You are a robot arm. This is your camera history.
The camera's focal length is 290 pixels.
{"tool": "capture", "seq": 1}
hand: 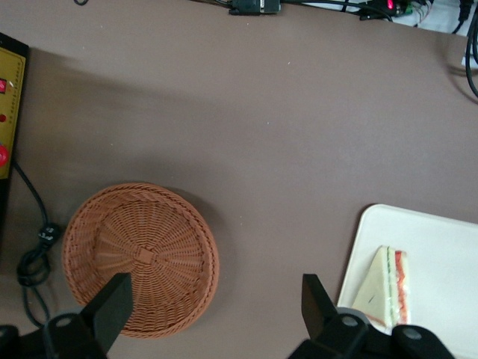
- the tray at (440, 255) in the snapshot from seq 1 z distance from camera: 0.543 meters
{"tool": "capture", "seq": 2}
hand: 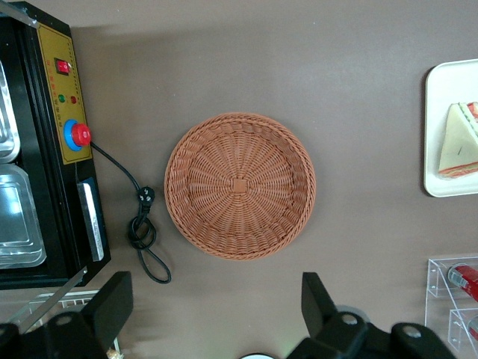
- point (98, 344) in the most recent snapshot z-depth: 0.087 meters
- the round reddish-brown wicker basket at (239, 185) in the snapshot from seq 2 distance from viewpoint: 0.597 meters
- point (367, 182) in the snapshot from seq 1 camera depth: 0.538 meters
